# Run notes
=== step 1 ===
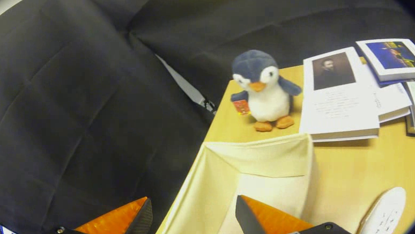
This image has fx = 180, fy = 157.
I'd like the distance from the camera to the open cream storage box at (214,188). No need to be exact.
33 cm
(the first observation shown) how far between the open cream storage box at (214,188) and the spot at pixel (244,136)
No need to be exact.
23 cm
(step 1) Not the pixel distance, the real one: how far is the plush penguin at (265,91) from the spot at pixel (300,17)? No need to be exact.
37 cm
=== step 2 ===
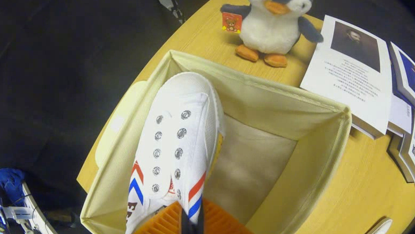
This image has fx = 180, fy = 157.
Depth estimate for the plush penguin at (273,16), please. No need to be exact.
22 cm
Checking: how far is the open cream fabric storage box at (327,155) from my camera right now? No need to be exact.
13 cm
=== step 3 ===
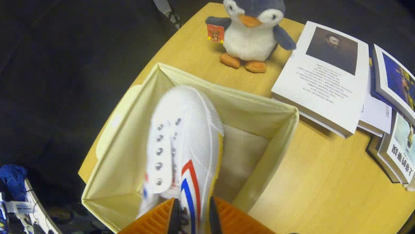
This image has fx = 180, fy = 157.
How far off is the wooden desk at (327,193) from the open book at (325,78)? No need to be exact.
26 cm
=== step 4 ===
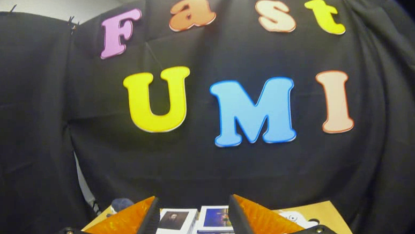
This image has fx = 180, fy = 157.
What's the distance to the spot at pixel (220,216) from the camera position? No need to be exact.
56 cm
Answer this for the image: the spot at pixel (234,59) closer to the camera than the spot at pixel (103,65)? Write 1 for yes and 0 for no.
1
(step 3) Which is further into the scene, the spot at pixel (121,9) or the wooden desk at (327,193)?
the spot at pixel (121,9)
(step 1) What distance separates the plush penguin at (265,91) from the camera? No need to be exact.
38 cm
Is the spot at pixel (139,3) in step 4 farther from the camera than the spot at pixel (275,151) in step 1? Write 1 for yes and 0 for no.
1
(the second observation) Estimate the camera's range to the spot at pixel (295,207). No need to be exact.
13 cm
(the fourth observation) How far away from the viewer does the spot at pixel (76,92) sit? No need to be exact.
92 cm
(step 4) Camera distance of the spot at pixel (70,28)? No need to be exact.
90 cm
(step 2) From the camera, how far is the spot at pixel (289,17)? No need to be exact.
21 cm
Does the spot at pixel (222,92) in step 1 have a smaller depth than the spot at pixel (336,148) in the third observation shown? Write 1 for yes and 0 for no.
0
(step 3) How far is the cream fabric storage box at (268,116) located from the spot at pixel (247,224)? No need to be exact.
16 cm
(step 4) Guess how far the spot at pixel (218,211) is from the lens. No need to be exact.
60 cm
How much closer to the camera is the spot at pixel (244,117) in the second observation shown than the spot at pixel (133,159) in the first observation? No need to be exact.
53 cm
